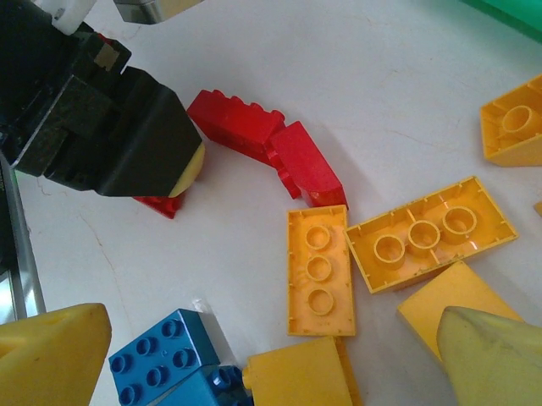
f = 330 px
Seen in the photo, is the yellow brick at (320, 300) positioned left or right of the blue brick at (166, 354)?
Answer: right
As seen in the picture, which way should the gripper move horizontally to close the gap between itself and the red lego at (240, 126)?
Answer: left
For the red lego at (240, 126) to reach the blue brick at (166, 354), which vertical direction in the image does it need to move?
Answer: down
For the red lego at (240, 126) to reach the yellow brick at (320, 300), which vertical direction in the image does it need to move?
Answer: down
